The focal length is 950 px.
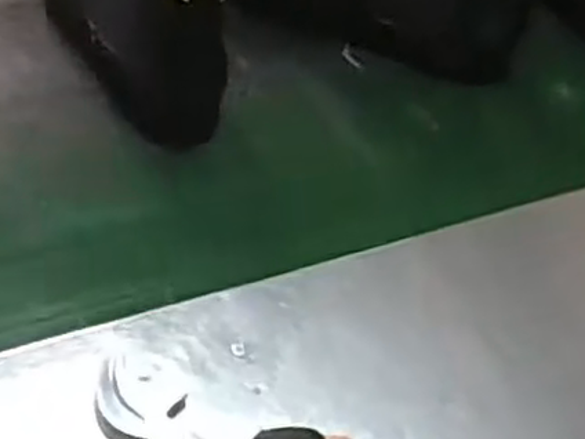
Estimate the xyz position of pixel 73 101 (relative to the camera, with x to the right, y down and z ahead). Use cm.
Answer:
(-16.1, -8.7, 68.4)

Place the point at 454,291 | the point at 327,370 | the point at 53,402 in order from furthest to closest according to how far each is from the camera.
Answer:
the point at 454,291, the point at 327,370, the point at 53,402

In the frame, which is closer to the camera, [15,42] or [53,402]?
[53,402]

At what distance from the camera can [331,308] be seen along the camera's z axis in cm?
59.1

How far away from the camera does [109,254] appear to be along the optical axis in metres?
0.62

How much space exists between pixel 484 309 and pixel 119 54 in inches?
11.98

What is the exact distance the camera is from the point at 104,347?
0.54 meters

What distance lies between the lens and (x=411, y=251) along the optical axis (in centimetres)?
62.8

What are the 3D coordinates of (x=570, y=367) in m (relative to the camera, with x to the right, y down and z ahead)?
(0.164, 0.089, 0.607)

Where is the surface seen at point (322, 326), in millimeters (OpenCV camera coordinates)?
(17, 64, 583)

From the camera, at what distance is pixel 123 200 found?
2.117ft

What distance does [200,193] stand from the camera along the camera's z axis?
659 millimetres

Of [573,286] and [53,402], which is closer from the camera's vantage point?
[53,402]

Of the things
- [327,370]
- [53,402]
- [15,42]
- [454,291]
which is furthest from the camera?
[15,42]

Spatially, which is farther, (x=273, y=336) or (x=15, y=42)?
(x=15, y=42)

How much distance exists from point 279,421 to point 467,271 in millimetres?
173

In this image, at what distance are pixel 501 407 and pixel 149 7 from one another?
335 millimetres

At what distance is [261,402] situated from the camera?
54.0cm

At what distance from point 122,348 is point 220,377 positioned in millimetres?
58

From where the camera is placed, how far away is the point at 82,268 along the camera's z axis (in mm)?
614

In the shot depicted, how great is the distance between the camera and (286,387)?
55.1 cm

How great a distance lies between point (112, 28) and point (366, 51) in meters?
0.21
